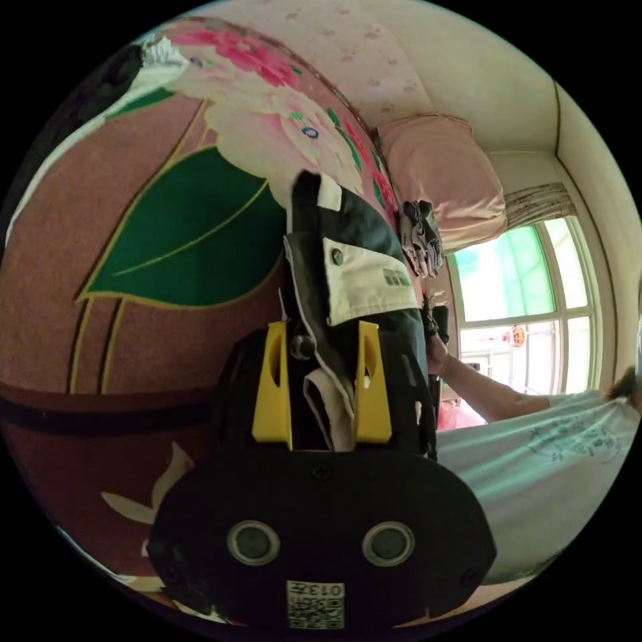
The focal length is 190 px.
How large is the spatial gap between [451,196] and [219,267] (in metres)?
1.435

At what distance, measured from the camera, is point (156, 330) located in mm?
91

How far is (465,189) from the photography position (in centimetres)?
82.6

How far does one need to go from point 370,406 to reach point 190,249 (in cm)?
15.6

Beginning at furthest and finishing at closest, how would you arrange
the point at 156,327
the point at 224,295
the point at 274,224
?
the point at 274,224
the point at 224,295
the point at 156,327

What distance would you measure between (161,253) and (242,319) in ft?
0.270

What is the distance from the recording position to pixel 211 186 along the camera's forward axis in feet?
0.413

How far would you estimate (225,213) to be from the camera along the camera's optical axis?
13.9 centimetres

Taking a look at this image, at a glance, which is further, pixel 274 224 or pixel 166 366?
pixel 274 224

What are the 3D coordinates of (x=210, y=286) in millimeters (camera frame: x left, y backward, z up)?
(86, -127, 31)

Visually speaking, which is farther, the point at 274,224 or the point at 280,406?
the point at 274,224

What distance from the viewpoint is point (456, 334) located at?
4.478 ft

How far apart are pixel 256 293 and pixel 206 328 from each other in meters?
0.057

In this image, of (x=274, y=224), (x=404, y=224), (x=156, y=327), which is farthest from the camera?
(x=404, y=224)

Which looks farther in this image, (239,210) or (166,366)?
(239,210)

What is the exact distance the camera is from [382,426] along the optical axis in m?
0.064

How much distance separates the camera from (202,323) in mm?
119

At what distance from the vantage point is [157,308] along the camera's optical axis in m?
0.093

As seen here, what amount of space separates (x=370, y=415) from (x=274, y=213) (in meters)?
0.218

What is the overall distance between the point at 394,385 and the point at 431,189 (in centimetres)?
141.3

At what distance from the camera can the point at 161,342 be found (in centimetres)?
9.3

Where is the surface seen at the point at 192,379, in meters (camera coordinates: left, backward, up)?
(0.089, -0.107, -0.036)

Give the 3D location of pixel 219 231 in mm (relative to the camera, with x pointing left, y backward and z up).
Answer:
(89, -134, 82)
